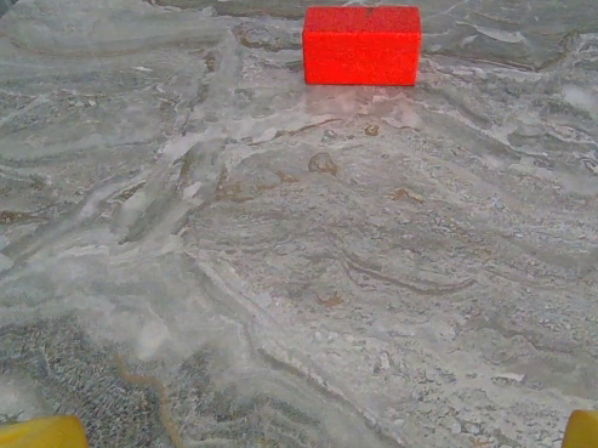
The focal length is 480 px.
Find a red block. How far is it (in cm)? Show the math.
Position in the image: (354, 45)
Edges: (303, 45), (420, 45)
Size in the image = 420 − 303 = 117 px
Real size ≈ 6.0 cm
Depth = focal length × real size / size in the image = 480 × 6.0 / 117 = 24.6 cm
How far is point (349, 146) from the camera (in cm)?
23.2
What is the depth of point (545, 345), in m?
0.164
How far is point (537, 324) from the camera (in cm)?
16.9
